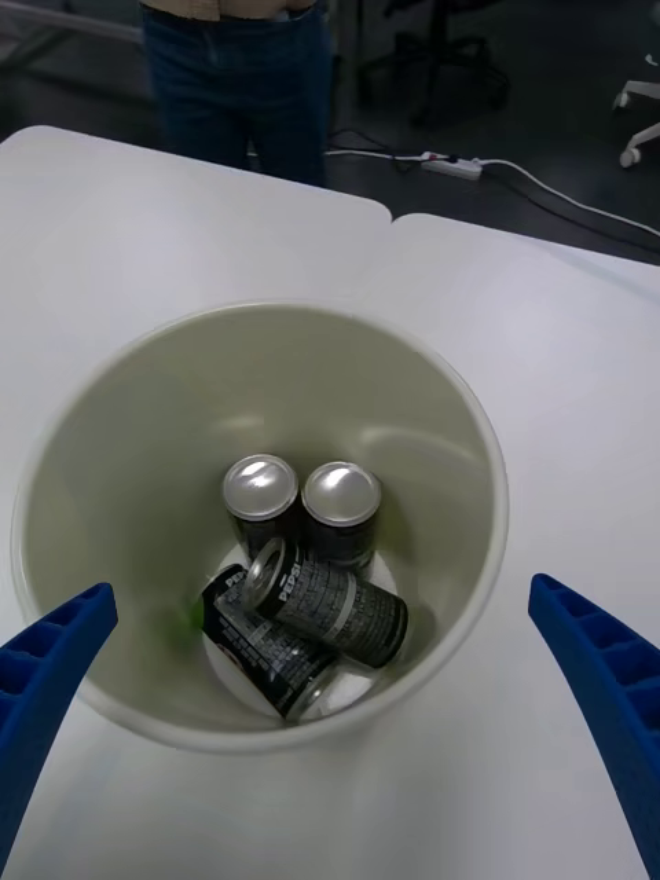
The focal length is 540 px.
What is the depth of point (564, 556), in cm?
43.8
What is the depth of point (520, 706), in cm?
38.3
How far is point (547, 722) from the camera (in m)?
0.377
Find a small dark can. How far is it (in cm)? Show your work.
Pixel: (343, 509)
Opposite edges: (307, 511), (375, 520)
Apparent size = √((375 − 307)² + (520 − 511)²) = 69 px
Real size ≈ 4.1 cm
Distance = focal length × real size / apparent size = 540 × 4.1 / 69 = 32.1 cm
